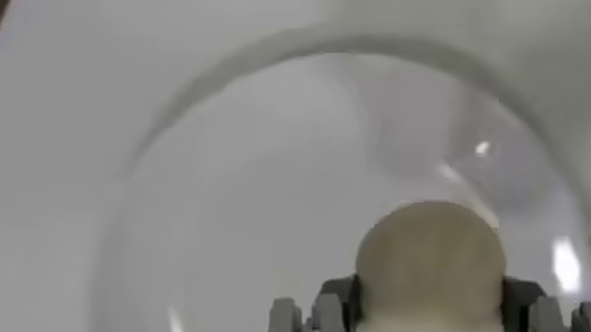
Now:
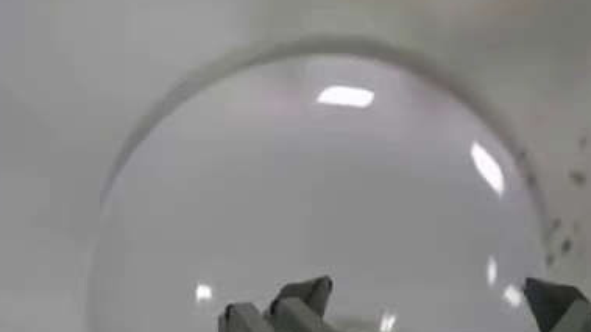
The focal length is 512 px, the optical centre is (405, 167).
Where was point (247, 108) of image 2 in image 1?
[299, 99]
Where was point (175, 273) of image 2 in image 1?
[186, 260]
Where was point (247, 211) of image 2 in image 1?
[275, 210]
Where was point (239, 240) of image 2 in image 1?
[261, 240]
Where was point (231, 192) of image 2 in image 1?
[263, 186]
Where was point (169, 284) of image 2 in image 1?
[177, 270]
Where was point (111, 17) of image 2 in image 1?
out of view
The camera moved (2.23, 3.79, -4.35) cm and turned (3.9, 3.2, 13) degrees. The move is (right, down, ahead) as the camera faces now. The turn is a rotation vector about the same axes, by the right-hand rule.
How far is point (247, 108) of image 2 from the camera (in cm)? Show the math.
In image 1: (299, 99)
Lens distortion: small
Without the rotation = (299, 99) rotated by (-3.9, -3.2, -13) degrees = (261, 162)
Disparity in y = 162 − 108 = 54 px
Pixels from centre = 162 − 167 = -5 px
Depth = (focal length × move down − pixels from centre × move ahead) ÷ disparity = (512 × 3.79 − (-5) × (-4.35)) ÷ 54 = (1940.48 − 21.75) ÷ 54 = 1918.73 ÷ 54 = 35.5 cm
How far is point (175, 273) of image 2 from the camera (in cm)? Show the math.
In image 1: (186, 260)
Lens distortion: small
Without the rotation = (186, 260) rotated by (-3.9, -3.2, -13) degrees = (179, 352)
Disparity in y = 352 − 273 = 79 px
Pixels from centre = 352 − 167 = 185 px
Depth = (focal length × move down − pixels from centre × move ahead) ÷ disparity = (512 × 3.79 − 185 × (-4.35)) ÷ 79 = (1940.48 − (-804.75)) ÷ 79 = 2745.23 ÷ 79 = 34.7 cm
